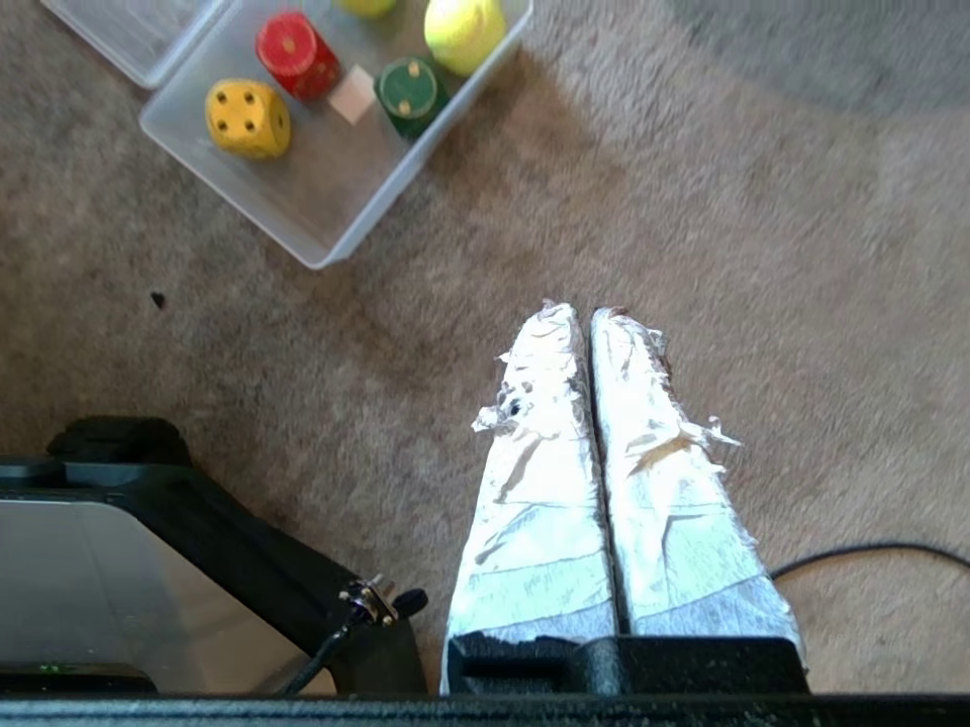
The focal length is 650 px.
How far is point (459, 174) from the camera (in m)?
0.575
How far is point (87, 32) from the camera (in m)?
0.558
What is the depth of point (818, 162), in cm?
57.2
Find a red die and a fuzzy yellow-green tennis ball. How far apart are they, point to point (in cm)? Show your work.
Red die: at (294, 54), depth: about 51.6 cm
Fuzzy yellow-green tennis ball: at (469, 36), depth: about 51.0 cm
Gap in the image plane: about 14.0 cm
Depth gap = 51.6 - 51.0 = 0.6 cm
Total distance = sqrt(gap in the image plane^2 + depth gap^2) = sqrt(14.0^2 + 0.6^2) = 14.0 cm
